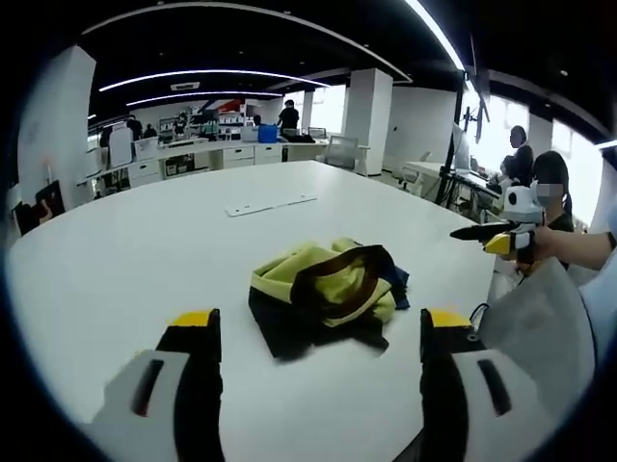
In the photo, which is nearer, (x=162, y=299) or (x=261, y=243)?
(x=162, y=299)

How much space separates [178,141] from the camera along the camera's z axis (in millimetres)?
3595

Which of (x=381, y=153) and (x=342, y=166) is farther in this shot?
(x=381, y=153)

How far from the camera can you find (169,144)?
11.052 ft

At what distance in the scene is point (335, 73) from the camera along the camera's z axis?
4231 millimetres

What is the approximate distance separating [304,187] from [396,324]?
622mm

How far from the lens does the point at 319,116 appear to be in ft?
18.802

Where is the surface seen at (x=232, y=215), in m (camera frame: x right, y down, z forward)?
(-0.226, -0.029, 0.507)

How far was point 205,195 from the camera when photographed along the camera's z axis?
2.058 ft

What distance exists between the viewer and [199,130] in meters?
4.488

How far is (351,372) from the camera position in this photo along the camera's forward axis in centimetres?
18.5

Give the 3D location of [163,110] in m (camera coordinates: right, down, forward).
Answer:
(-4.894, -3.671, 4.215)

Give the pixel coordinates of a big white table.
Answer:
[116, 250]

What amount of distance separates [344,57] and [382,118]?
170.1 centimetres

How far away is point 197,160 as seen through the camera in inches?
153.39

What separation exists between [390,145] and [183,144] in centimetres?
509.3

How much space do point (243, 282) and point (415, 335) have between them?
274 mm

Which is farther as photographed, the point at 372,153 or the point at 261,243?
the point at 372,153

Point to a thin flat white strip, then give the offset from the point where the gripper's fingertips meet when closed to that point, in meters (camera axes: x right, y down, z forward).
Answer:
(270, 203), offset (-0.140, -0.118, 0.472)
